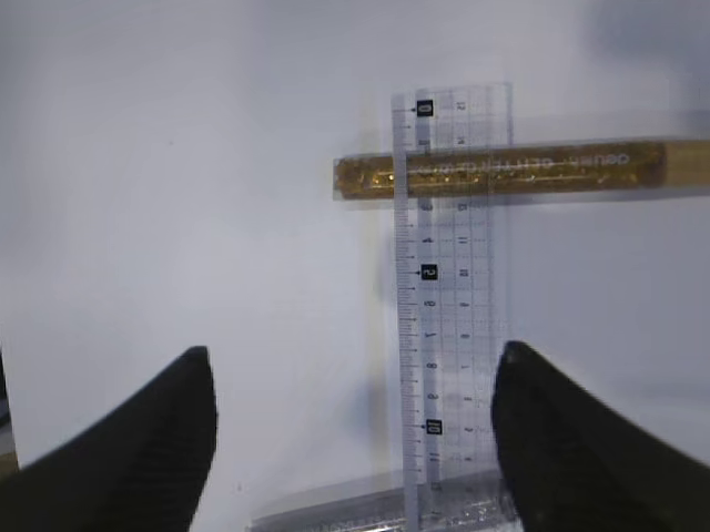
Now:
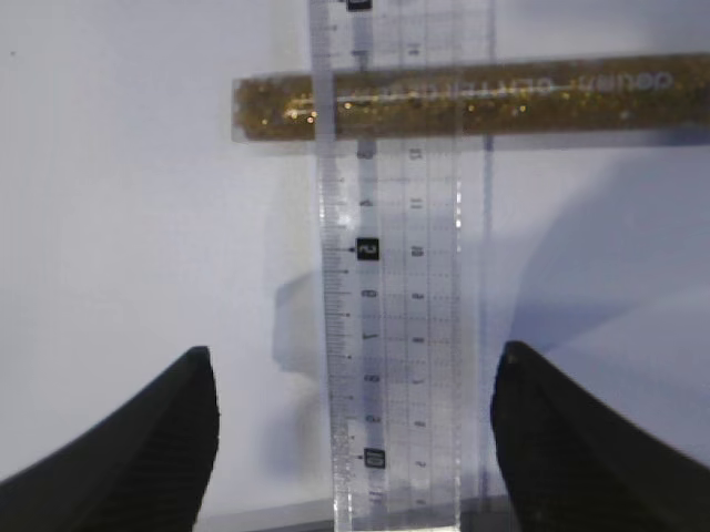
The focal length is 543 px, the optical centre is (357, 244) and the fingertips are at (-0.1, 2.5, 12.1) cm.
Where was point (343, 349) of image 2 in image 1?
[411, 345]
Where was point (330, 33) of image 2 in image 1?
[406, 130]
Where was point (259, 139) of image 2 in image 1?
[352, 198]
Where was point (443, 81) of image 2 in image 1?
[480, 160]
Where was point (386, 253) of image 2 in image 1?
[442, 274]
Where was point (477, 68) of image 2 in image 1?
[502, 151]
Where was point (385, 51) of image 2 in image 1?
[442, 141]
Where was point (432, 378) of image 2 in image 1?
[475, 363]
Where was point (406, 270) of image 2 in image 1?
[456, 286]
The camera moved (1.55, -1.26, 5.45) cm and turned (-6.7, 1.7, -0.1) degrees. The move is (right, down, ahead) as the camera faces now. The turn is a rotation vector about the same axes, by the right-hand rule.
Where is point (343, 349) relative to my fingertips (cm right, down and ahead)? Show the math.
Match in image 1: (411, 345)
Lens distortion: small
Corrected for the turn = (411, 345) rotated by (6.7, -1.7, 0.1) degrees = (394, 280)
Shift in y = 280 - 349 = -69 px
Pixels from centre = 280 - 244 = 36 px
Depth = (focal length · move down - pixels from centre · move ahead) / shift = (543 · (-1.26) - 36 · 5.45) / (-69) = (-684.18 - 196.2) / (-69) = -880.38 / (-69) = 12.8 cm
Right of the camera = (x - centre x) · depth / focal length = (343 - 357) · 12.8 / 543 = -0.3 cm
Down from the camera = (y - centre y) · depth / focal length = (349 - 244) · 12.8 / 543 = 2.5 cm
From the fingertips = (right, down, depth) - fingertips = (-0.3, 2.5, 12.8) - (-0.1, 2.5, 12.1) = (-0.2, 0.0, 0.7) cm
Between the fingers? maybe
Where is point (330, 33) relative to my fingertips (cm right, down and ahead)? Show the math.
Match in image 1: (406, 130)
Lens distortion: small
Corrected for the turn = (406, 130) rotated by (6.7, -1.7, 0.1) degrees = (391, 62)
Shift in x = 391 - 330 = 61 px
Pixels from centre = 391 - 357 = 34 px
Depth = (focal length · move right - pixels from centre · move ahead) / shift = (543 · 1.55 - 34 · 5.45) / 61 = (841.65 - 185.3) / 61 = 656.35 / 61 = 10.8 cm
Right of the camera = (x - centre x) · depth / focal length = (330 - 357) · 10.8 / 543 = -0.5 cm
Down from the camera = (y - centre y) · depth / focal length = (33 - 244) · 10.8 / 543 = -4.2 cm
From the fingertips = (right, down, depth) - fingertips = (-0.5, -4.2, 10.8) - (-0.1, 2.5, 12.1) = (-0.4, -6.7, -1.3) cm
Between the fingers? no
